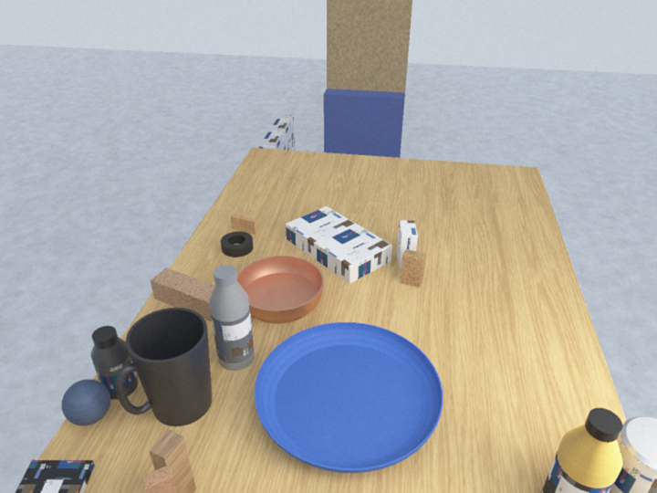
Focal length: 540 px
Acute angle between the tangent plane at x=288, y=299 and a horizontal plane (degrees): 0
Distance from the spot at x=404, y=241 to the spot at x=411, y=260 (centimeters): 4.8
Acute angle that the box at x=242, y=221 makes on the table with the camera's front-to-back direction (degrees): 68
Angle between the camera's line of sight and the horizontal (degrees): 34
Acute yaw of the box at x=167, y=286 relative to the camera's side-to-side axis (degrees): 28
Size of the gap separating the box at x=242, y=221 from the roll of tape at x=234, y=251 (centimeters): 2.6
